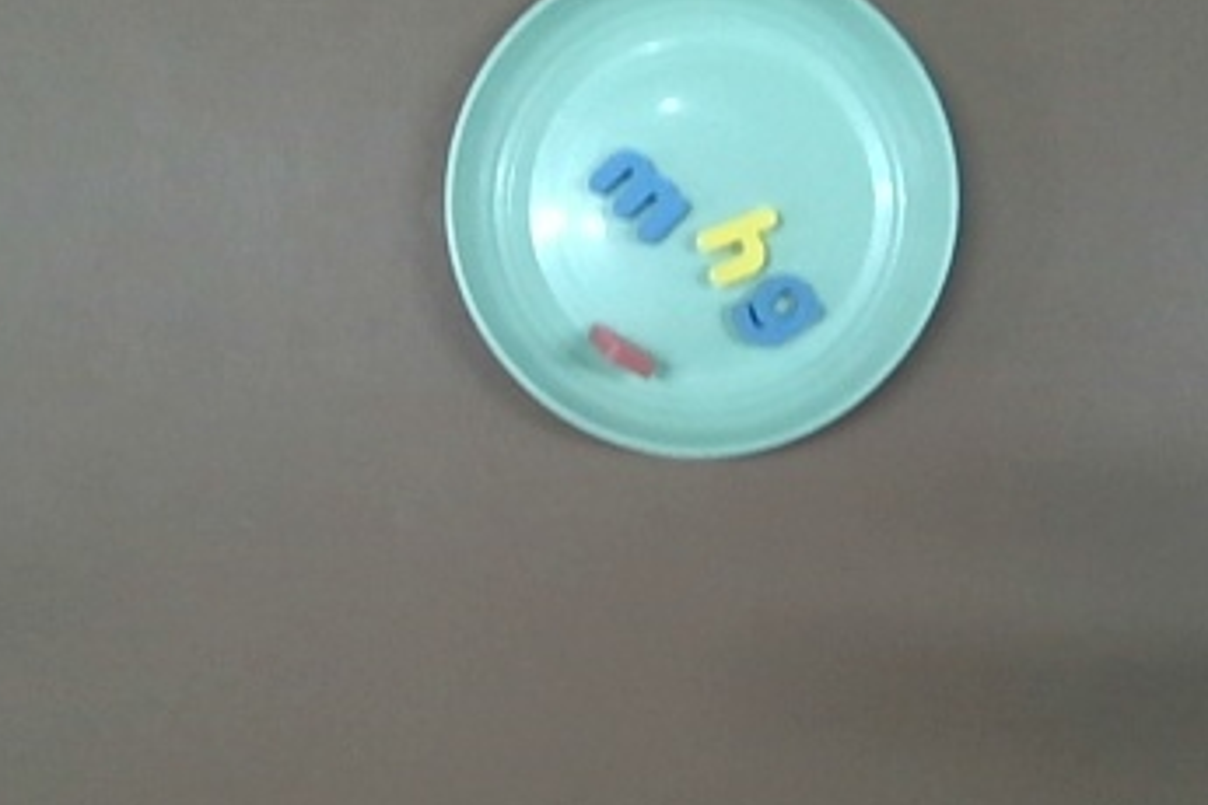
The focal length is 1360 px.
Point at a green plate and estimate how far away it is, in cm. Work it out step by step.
Position in the image: (751, 82)
Endpoints: (446, 201), (957, 201)
Size in pixels = 957 − 446 = 511 px
Physical size ≈ 20.0 cm
Distance = focal length × physical size ÷ size in pixels = 1360 × 20.0 ÷ 511 = 53.2 cm
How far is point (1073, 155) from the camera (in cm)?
54.7
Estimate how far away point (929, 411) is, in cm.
55.4
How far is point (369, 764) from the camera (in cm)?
57.1
